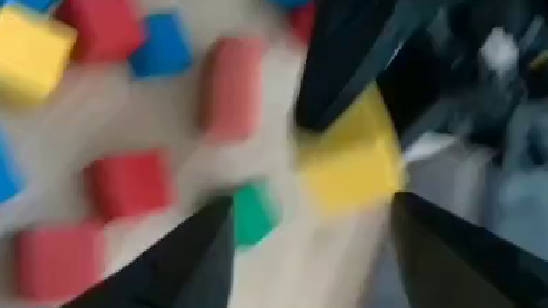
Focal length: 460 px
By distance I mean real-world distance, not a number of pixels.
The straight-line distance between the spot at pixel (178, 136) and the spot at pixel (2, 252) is 11 cm.
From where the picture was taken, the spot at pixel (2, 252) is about 19 cm away.
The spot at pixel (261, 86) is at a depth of 32 cm.
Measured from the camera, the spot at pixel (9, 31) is 18 cm away.
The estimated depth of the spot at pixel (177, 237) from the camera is 8 cm.
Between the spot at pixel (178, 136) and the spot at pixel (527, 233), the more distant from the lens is the spot at pixel (527, 233).
